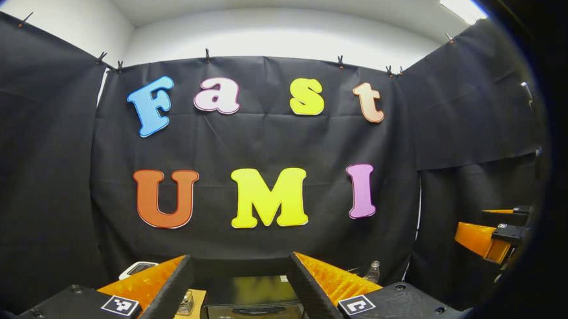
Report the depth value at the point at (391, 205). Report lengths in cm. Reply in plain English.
Looking through the camera, the point at (391, 205) is about 99.3 centimetres away.
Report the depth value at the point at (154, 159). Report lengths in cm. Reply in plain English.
The distance between the lens and the point at (154, 159) is 81.5 centimetres.
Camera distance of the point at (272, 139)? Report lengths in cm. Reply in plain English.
Looking through the camera, the point at (272, 139) is about 96.2 centimetres away.
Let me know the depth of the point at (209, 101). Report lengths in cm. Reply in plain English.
The z-distance from the camera to the point at (209, 101) is 93.0 centimetres.
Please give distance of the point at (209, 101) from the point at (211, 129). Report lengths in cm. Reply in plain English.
The point at (209, 101) and the point at (211, 129) sit about 16.9 centimetres from each other.
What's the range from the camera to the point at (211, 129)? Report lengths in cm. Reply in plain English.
Seen from the camera, the point at (211, 129) lies at a depth of 90.6 centimetres.
